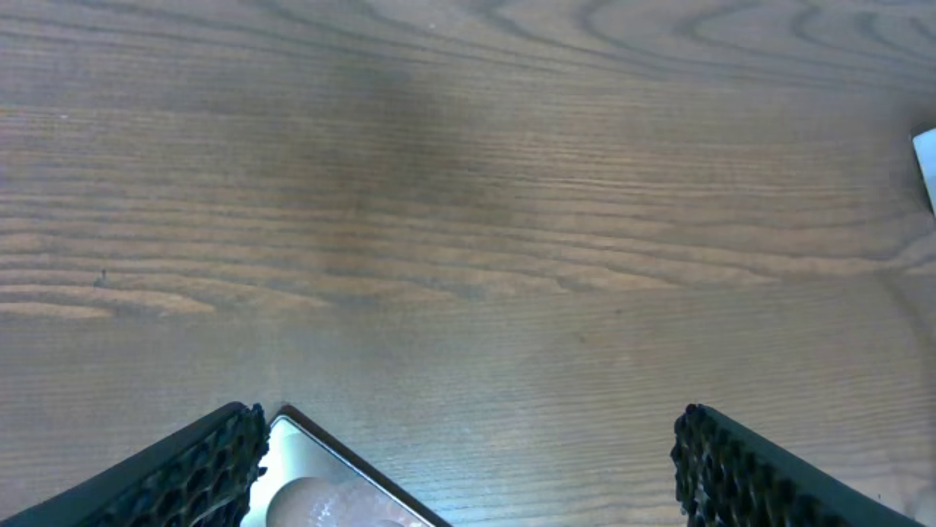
Prompt: is the phone seen at [319, 489] on the gripper's right side
Response: no

Prompt: How much does the wrist need to advance for the fingertips to be even with the phone seen at [319, 489]? Report lengths in centimeters. Write numbers in words.
Response: thirteen centimetres

